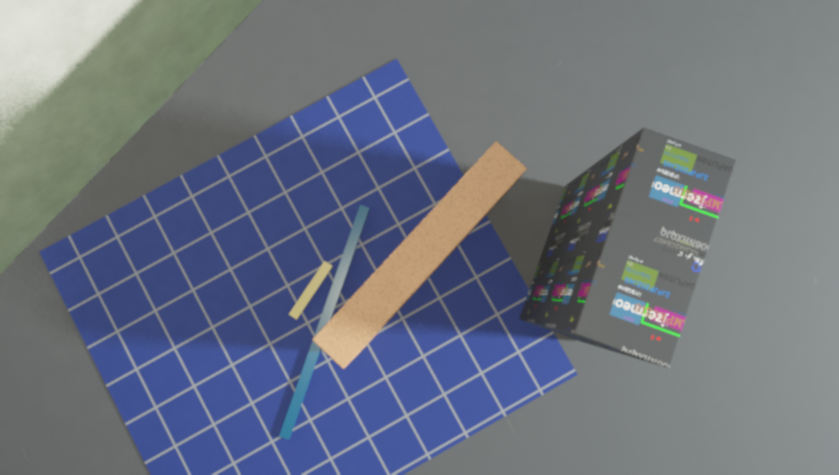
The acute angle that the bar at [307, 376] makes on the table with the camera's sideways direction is 71 degrees.
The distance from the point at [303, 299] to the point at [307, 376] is 9 cm.
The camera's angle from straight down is 5 degrees.
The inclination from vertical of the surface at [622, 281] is 90 degrees.
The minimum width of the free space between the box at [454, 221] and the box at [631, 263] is 6 cm.
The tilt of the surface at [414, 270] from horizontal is 0 degrees.
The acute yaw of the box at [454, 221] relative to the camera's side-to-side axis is 47 degrees.
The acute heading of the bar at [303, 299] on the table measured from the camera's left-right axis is 57 degrees.
